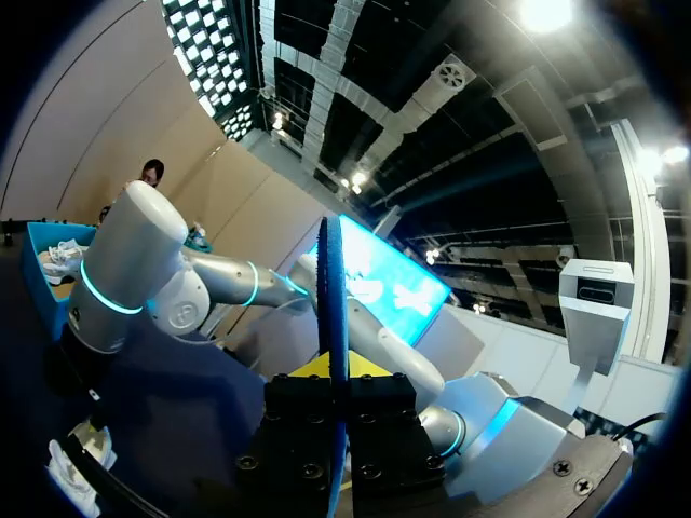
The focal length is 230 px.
The direct distance between the surface at <437, 175> and the surface at <254, 79> works out to 6.53 metres.
As the crow flies, the surface at <493, 262> to the surface at <236, 409> is 7.22 metres.
Looking at the surface at <268, 244> and the surface at <437, 175>, the one further back is the surface at <437, 175>.
The actual distance between the surface at <449, 364> and the surface at <163, 373> is close to 2.57 metres.
The distance between the lens and the surface at <449, 364> is 2.20 metres.
